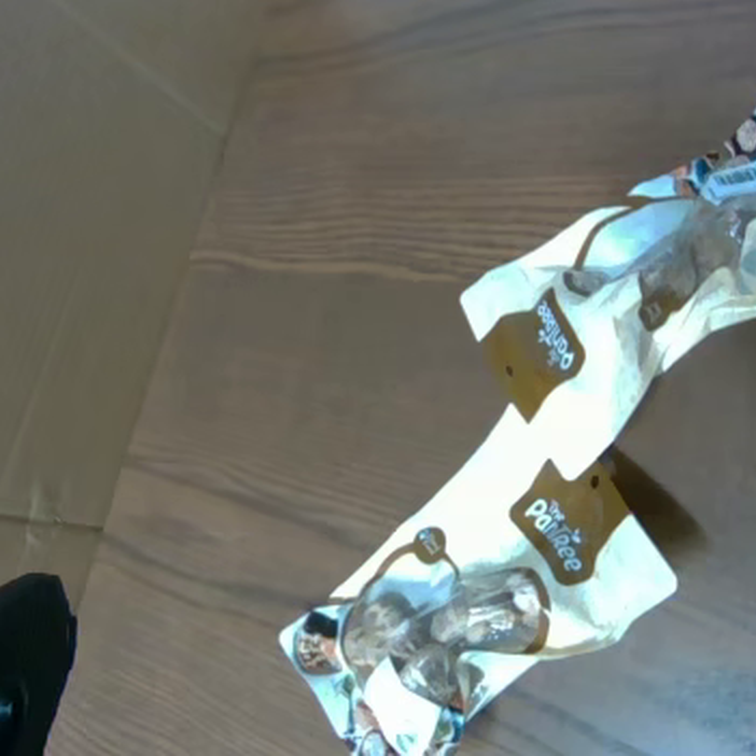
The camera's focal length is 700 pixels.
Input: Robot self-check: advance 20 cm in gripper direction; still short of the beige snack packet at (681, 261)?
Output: Yes
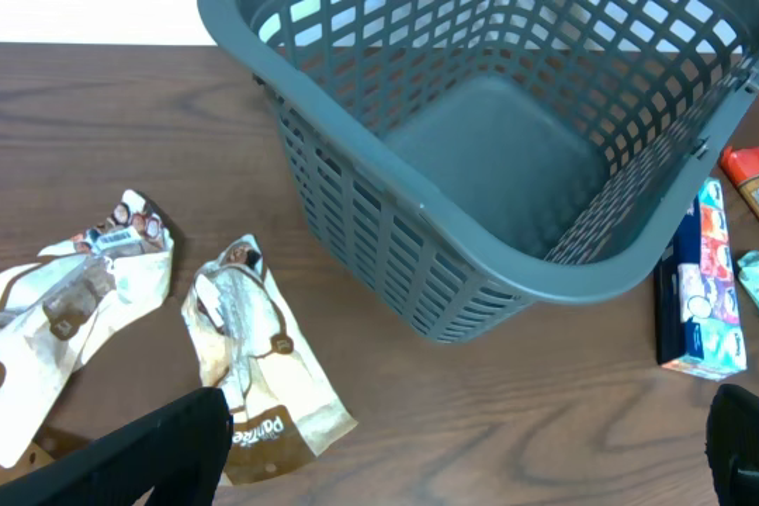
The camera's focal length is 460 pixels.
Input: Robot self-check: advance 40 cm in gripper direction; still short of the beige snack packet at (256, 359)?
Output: No
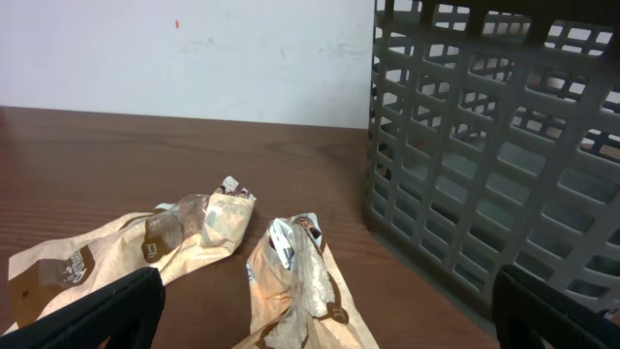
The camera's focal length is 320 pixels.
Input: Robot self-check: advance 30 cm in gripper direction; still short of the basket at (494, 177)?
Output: No
